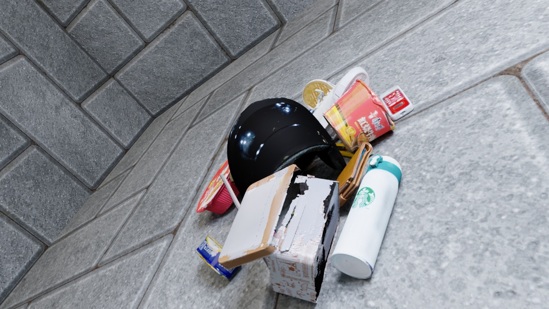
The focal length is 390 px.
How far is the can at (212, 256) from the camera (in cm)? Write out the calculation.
Opposite edges: (201, 242), (235, 274)
Real size across the view ≈ 10.5 cm
Size in pixels = √((235 - 201)² + (274 - 242)²) = 47 px
Depth = focal length × real size / size in pixels = 390 × 10.5 / 47 = 87.1 cm
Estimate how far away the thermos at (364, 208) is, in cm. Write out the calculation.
Opposite edges: (393, 158), (347, 274)
Real size across the view ≈ 21.2 cm
Size in pixels = √((393 - 347)² + (274 - 158)²) = 125 px
Depth = focal length × real size / size in pixels = 390 × 21.2 / 125 = 66.1 cm
